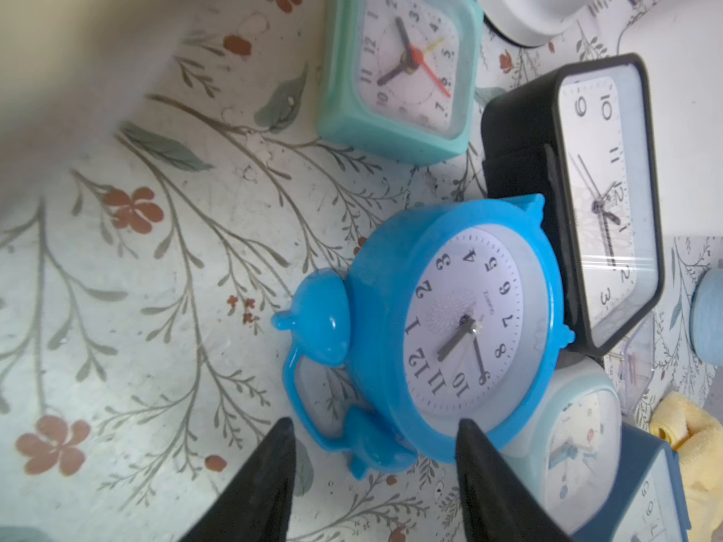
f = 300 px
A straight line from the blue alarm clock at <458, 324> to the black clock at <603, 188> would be one hundred thirty-one millimetres long.
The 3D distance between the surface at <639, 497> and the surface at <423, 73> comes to three hundred twenty-four millimetres.
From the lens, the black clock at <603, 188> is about one hundred seventy-six millimetres away.
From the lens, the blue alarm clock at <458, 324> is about one hundred thirty-four millimetres away.
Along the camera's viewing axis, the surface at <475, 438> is eighty-four millimetres out.
